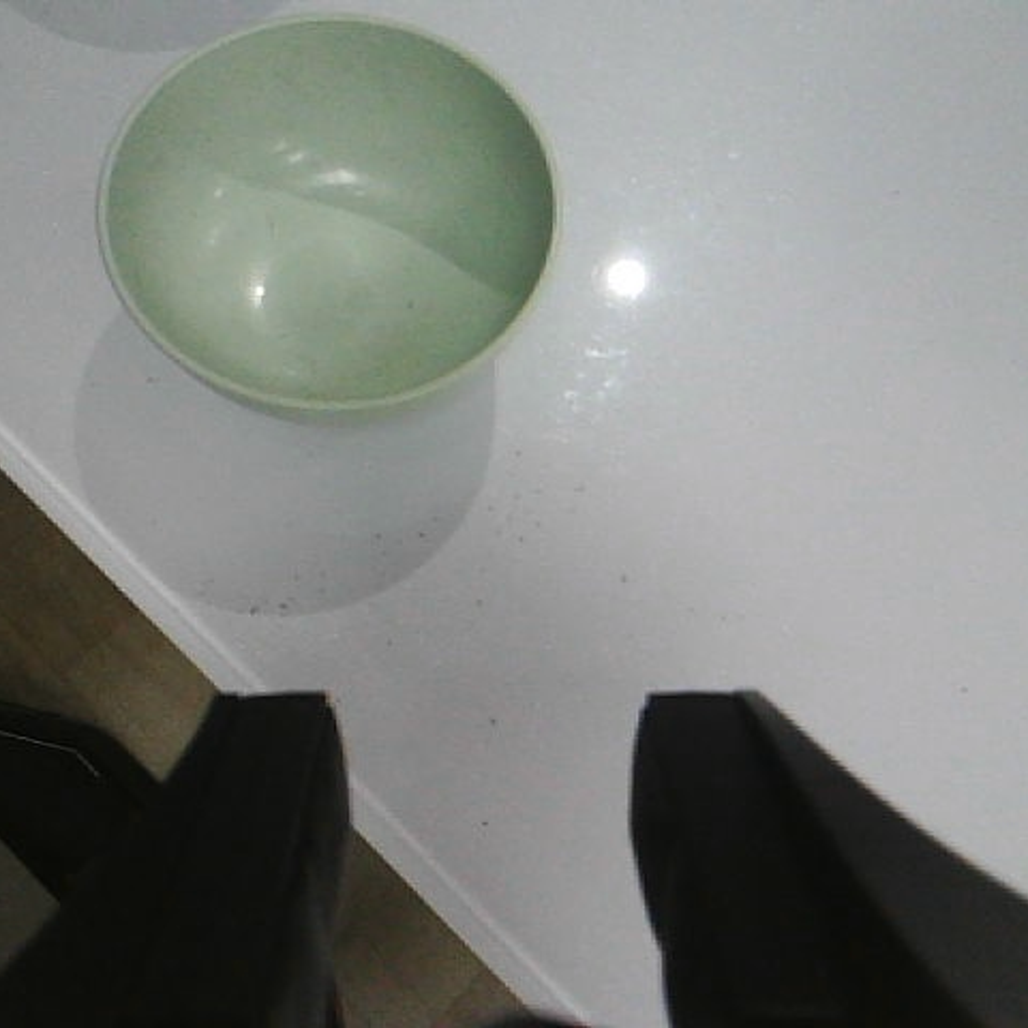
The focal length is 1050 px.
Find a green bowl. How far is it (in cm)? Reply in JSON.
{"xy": [326, 193], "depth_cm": 34.7}
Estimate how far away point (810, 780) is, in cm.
8.9
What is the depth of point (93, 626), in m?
1.025
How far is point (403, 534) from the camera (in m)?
0.328
